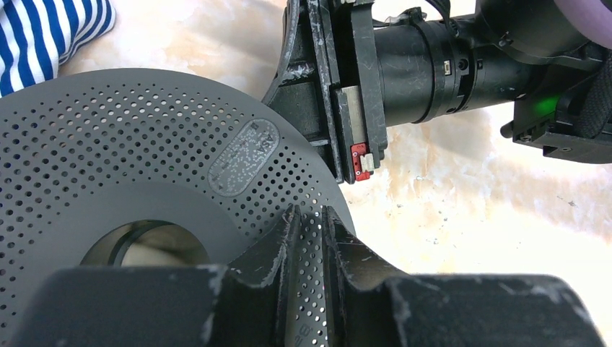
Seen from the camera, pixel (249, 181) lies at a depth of 15 centimetres.
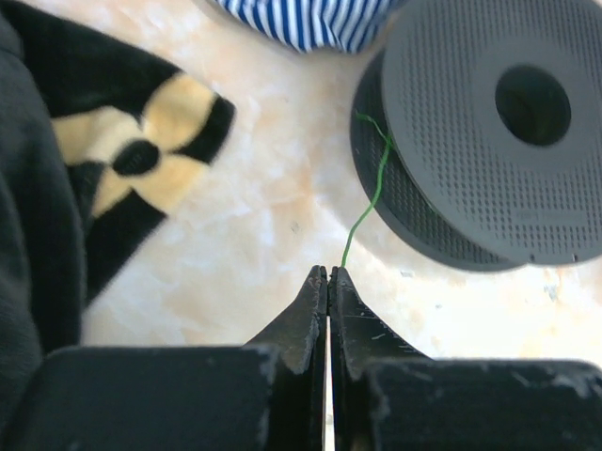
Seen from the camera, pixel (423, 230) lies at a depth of 28 centimetres.
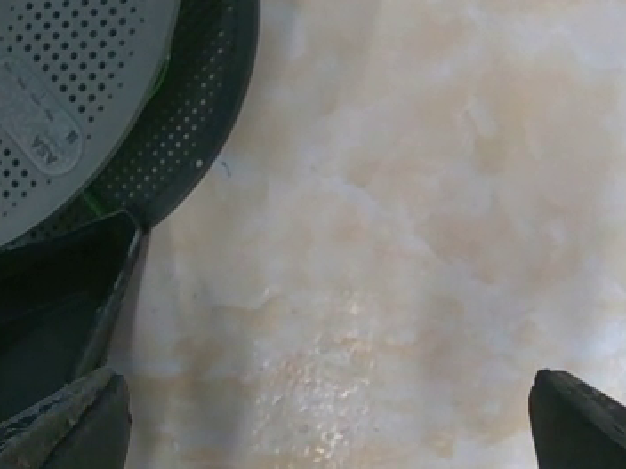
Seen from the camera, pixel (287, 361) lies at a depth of 29 centimetres.
